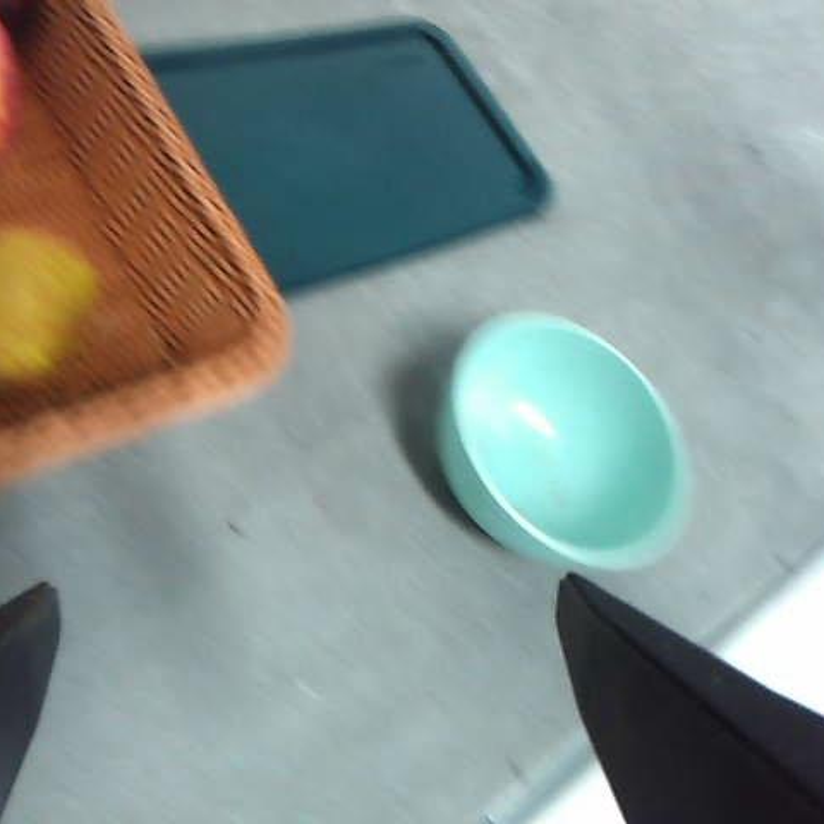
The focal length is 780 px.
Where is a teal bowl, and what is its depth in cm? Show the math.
Position in the image: (563, 459)
Edge pixels: (444, 408), (687, 477)
Apparent span = √((687 − 444)² + (477 − 408)²) = 253 px
Real span ≈ 12.3 cm
Distance = focal length × real span ÷ apparent span = 780 × 12.3 ÷ 253 = 37.9 cm
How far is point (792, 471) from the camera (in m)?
0.481
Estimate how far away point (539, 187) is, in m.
0.502
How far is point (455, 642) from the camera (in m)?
0.355
